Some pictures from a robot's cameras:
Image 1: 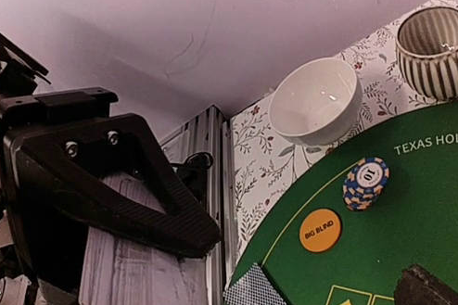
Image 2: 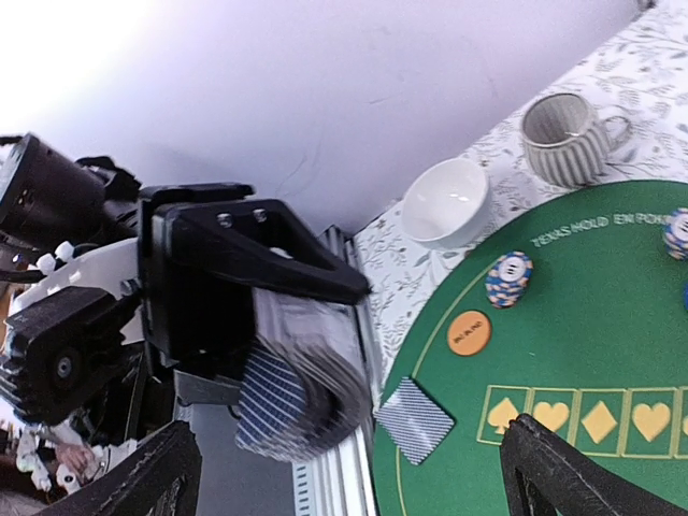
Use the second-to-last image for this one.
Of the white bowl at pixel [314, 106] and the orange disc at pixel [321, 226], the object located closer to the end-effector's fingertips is the orange disc.
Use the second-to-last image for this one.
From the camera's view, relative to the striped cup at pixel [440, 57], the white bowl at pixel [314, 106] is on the left.
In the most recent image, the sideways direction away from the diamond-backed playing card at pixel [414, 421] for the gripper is left.
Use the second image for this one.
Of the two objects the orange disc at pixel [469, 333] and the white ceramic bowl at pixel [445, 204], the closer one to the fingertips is the orange disc.
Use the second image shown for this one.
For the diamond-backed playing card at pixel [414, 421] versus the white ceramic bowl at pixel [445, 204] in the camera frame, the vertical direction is down.
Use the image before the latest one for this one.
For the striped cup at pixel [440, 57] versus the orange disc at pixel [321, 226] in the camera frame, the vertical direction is up.
